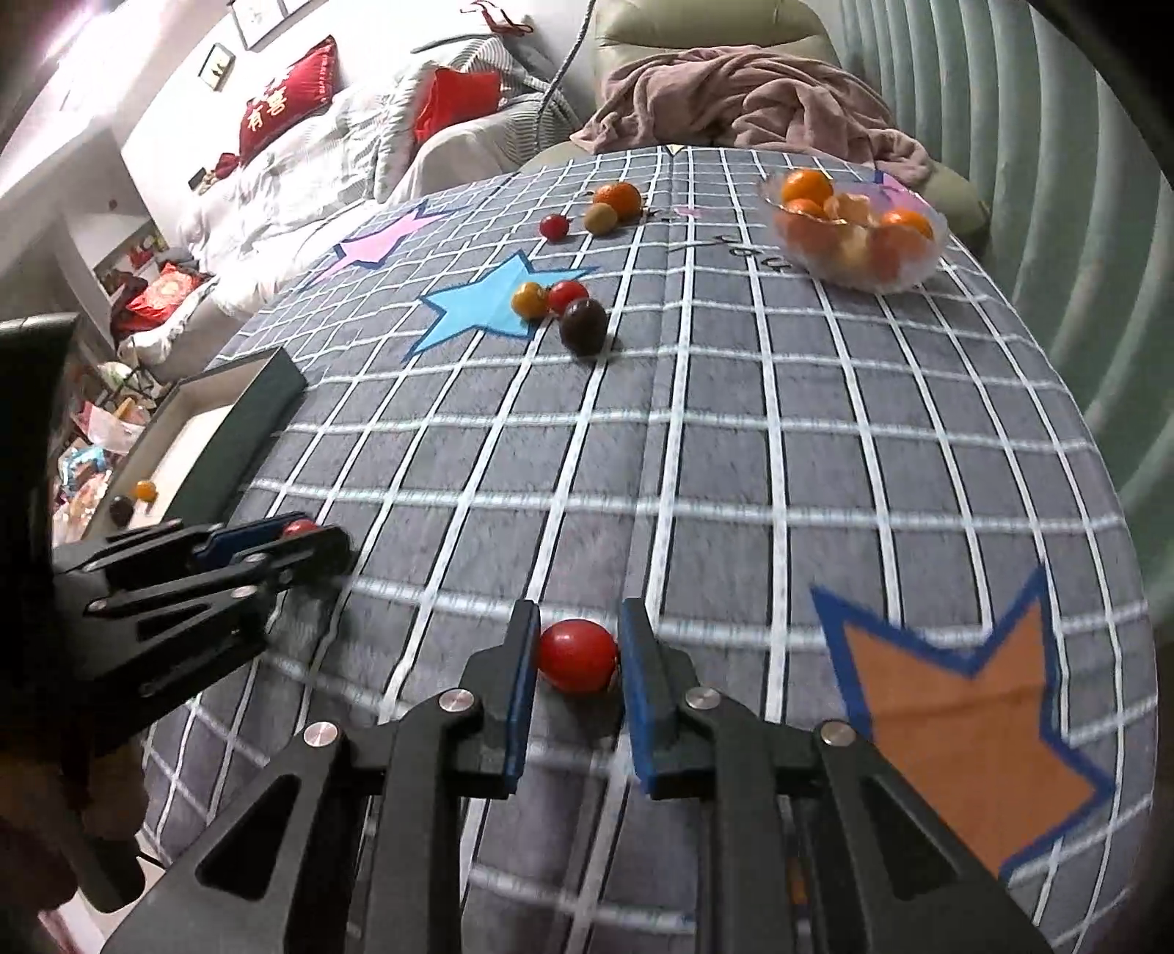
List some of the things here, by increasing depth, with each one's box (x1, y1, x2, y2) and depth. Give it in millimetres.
1. orange fruit: [879, 208, 934, 241], 163 mm
2. clear glass bowl: [759, 170, 949, 294], 179 mm
3. orange fruit: [784, 198, 827, 219], 190 mm
4. brown round fruit: [558, 298, 608, 357], 200 mm
5. orange fruit: [781, 169, 834, 207], 204 mm
6. orange fruit: [511, 282, 548, 321], 232 mm
7. shallow rectangular box: [84, 348, 306, 537], 272 mm
8. brown round fruit: [583, 203, 619, 237], 289 mm
9. orange fruit: [593, 182, 643, 221], 291 mm

